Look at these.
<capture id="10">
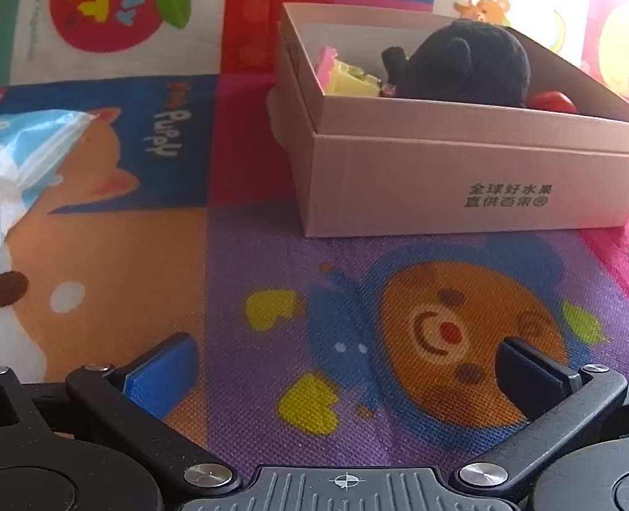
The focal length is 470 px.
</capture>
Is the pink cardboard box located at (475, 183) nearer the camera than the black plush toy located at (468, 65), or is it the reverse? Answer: pink cardboard box
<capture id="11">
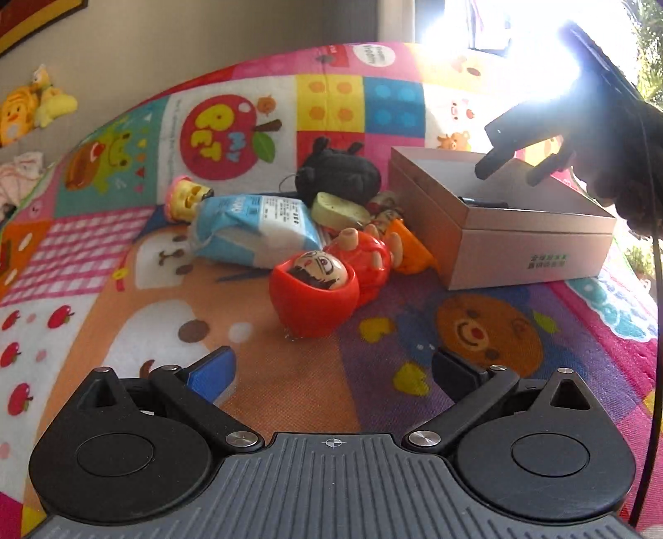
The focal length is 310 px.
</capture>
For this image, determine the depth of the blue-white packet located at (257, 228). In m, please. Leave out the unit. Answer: 0.225
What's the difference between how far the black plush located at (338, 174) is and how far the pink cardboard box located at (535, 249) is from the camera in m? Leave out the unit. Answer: 0.081
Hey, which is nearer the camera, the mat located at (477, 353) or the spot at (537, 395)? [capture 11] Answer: spot at (537, 395)
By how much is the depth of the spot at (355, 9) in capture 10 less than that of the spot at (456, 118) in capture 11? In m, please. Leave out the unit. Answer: 0.118
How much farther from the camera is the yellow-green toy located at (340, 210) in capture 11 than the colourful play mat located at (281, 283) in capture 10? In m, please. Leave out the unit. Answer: 0.082
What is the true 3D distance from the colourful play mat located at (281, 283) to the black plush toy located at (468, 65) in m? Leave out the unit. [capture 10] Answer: 0.161
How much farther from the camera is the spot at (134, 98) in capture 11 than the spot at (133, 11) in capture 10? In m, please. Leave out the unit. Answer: 0.554
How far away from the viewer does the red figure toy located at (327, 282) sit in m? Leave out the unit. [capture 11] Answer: 0.167
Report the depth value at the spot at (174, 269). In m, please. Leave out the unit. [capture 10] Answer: 0.193
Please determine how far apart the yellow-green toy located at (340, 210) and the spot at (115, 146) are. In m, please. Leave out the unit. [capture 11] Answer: 0.369
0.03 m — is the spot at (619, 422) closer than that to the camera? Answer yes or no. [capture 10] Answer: No.
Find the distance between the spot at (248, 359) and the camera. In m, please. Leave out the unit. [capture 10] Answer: 0.161
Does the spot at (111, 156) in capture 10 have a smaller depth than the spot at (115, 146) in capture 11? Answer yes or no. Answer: Yes.
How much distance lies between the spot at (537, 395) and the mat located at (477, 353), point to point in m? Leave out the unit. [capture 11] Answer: 0.101
